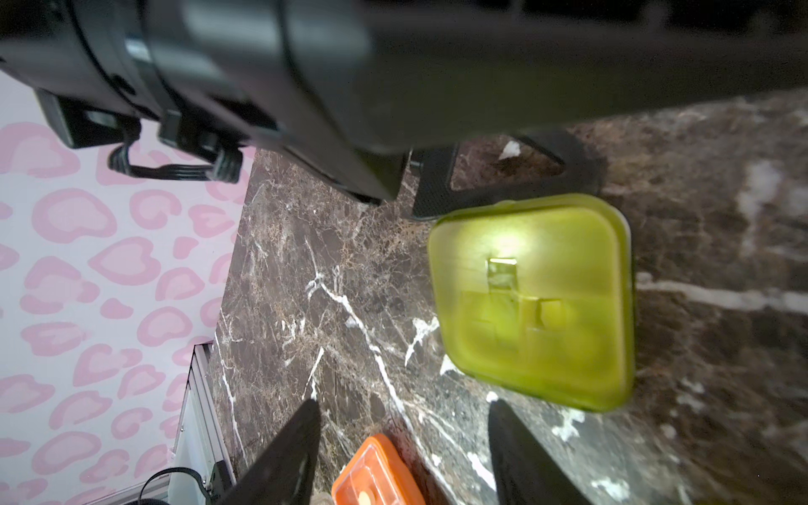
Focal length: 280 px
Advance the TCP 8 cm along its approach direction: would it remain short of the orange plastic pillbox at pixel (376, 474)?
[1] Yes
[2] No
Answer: [2]
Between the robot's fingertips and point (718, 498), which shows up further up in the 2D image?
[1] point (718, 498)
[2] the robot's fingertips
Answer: [2]
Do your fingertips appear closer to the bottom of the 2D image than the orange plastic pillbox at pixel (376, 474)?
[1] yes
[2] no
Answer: [2]
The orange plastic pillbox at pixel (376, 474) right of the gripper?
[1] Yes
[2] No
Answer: [2]
